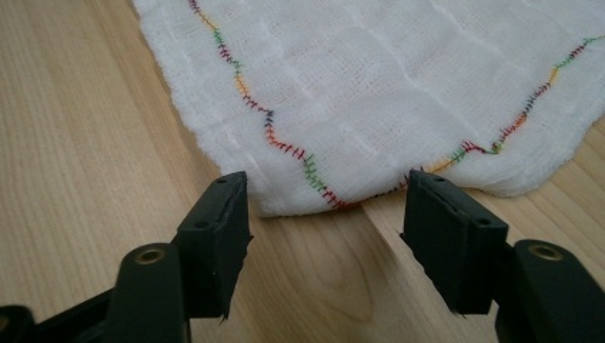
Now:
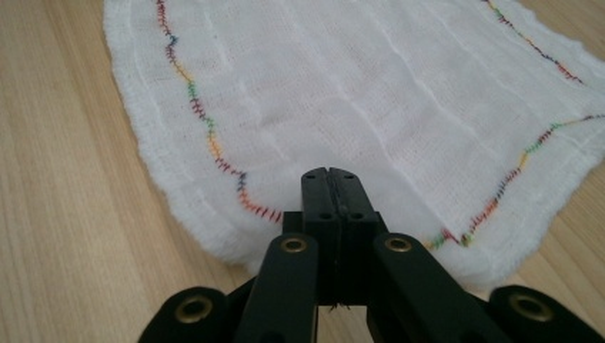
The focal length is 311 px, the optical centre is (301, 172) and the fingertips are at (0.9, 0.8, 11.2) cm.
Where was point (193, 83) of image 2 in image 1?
[218, 31]
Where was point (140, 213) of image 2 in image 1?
[173, 142]
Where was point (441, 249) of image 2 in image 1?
[463, 162]
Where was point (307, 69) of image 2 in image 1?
[322, 2]
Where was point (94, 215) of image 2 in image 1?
[132, 145]
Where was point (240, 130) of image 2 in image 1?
[265, 66]
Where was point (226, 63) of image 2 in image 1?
[244, 3]
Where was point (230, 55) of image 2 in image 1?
out of view
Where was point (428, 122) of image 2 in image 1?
[449, 43]
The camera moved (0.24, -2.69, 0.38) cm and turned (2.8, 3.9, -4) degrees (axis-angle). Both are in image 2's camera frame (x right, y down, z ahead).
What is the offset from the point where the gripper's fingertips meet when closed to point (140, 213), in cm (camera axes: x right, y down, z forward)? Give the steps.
Match in image 1: (173, 142)
Lens distortion: small
Corrected for the turn = (173, 142) rotated by (-2.8, -3.9, 4) degrees = (150, 147)
Disparity in y = 147 - 213 = -66 px
Pixels from centre = 147 - 172 = -25 px
Depth = (focal length * move down - pixels from centre * move ahead) / disparity = (311 * (-2.69) - (-25) * 0.38) / (-66) = (-836.59 - (-9.5)) / (-66) = -827.09 / (-66) = 12.5 cm
Right of the camera = (x - centre x) * depth / focal length = (140 - 301) * 12.5 / 311 = -6.5 cm
Down from the camera = (y - centre y) * depth / focal length = (213 - 172) * 12.5 / 311 = 1.6 cm
Offset = (right, down, depth) - fingertips = (-6.5, 1.6, 12.5) - (0.9, 0.8, 11.2) = (-7.4, 0.8, 1.3) cm
Is that point where the fingertips would close? no
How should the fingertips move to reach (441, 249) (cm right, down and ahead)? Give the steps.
Match in image 1: (463, 162)
Lens distortion: small
Corrected for the turn = (463, 162) rotated by (-2.8, -3.9, 4) degrees = (437, 188)
Disparity in y = 188 - 249 = -61 px
Pixels from centre = 188 - 172 = 16 px
Depth = (focal length * move down - pixels from centre * move ahead) / disparity = (311 * (-2.69) - 16 * 0.38) / (-61) = (-836.59 - 6.08) / (-61) = -842.67 / (-61) = 13.8 cm
Right of the camera = (x - centre x) * depth / focal length = (441 - 301) * 13.8 / 311 = 6.2 cm
Down from the camera = (y - centre y) * depth / focal length = (249 - 172) * 13.8 / 311 = 3.4 cm
Offset = (right, down, depth) - fingertips = (6.2, 3.4, 13.8) - (0.9, 0.8, 11.2) = (5.3, 2.6, 2.6) cm
Is that point where the fingertips would close? no
